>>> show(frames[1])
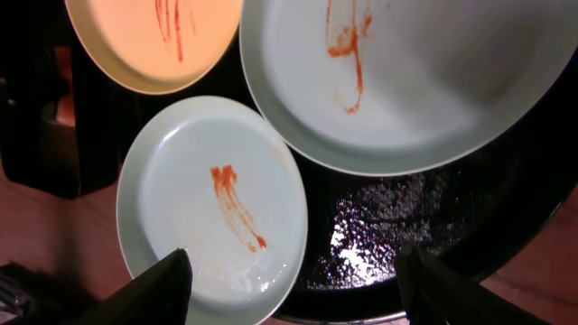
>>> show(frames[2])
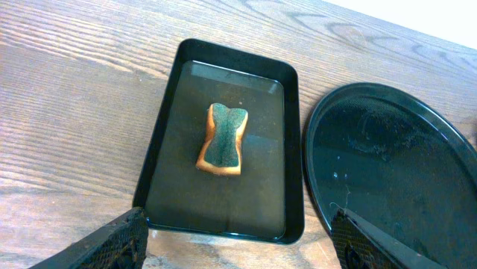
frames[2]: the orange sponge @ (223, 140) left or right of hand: left
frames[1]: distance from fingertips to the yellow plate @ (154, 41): 24.6 cm
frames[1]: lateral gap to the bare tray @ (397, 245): 7.1 cm to the right
